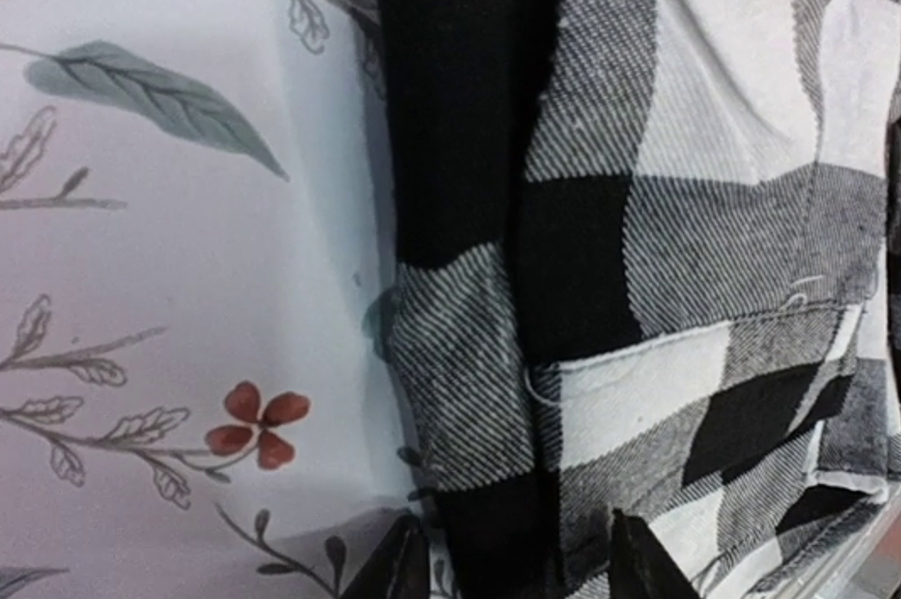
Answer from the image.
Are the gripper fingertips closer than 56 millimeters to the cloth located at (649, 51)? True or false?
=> False.
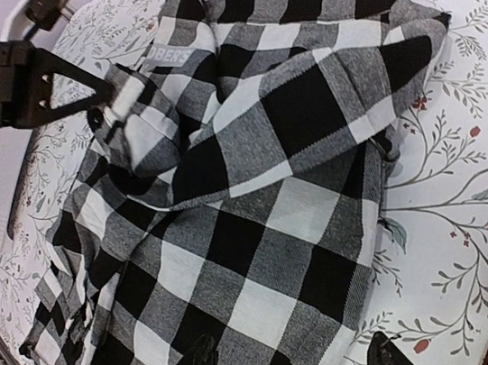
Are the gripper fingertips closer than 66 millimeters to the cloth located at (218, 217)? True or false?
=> False.
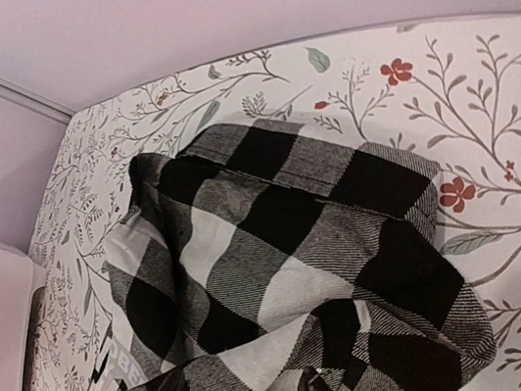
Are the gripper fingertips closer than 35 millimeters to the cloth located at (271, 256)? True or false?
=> False.
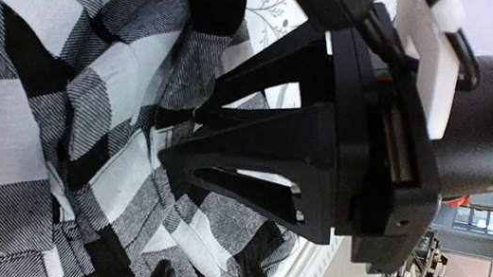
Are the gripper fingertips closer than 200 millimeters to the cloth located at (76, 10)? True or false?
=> True.
